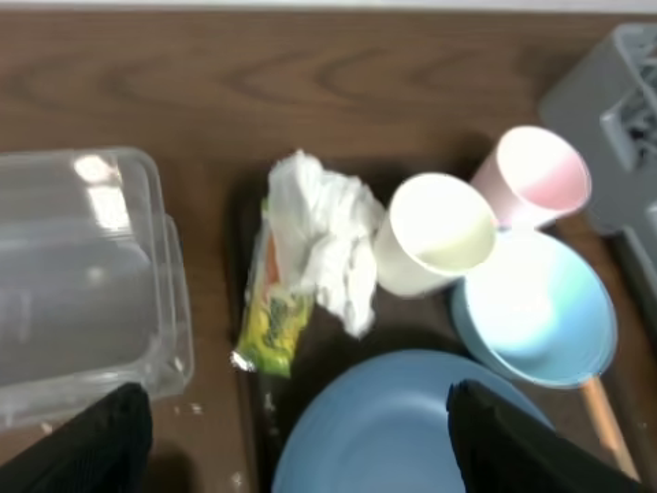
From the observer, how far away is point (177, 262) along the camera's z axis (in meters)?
0.340

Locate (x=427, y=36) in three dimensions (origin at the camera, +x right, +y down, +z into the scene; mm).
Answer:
(112, -240, 515)

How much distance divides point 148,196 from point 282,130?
19.2cm

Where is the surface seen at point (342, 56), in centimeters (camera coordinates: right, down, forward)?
(1.4, -20.2, 47.4)

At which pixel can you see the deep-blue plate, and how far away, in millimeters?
[404,432], 323 millimeters

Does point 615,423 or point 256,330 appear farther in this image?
point 615,423

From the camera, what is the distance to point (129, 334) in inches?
12.24

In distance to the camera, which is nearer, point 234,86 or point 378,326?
point 378,326

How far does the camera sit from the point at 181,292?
0.329 metres

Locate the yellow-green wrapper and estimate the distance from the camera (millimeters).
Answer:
(275, 318), 323 millimeters

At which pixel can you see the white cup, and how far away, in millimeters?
(437, 234), 341 millimeters

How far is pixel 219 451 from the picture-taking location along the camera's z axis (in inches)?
11.72

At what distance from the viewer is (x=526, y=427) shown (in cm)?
7.5

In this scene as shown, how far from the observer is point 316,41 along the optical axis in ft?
1.562

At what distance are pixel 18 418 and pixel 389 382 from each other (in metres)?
0.250

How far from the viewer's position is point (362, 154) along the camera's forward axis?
1.401ft

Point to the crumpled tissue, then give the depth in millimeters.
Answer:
(320, 240), 347 millimeters

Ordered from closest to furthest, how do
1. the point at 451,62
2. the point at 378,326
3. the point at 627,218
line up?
the point at 378,326, the point at 627,218, the point at 451,62

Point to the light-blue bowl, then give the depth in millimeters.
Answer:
[541, 308], 385 millimeters

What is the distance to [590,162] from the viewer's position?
0.446 metres

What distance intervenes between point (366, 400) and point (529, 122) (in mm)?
356

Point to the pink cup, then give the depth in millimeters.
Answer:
[534,174], 380 millimeters

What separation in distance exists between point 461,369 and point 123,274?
0.835ft
